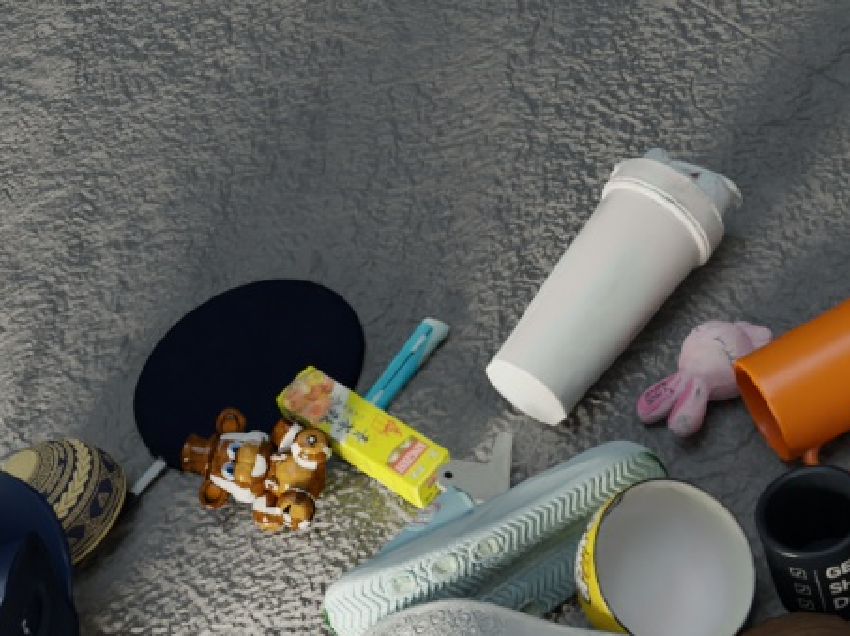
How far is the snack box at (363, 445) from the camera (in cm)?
128.0
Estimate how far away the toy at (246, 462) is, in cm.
128.0
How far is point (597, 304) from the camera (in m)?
1.218
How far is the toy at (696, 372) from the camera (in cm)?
121.8
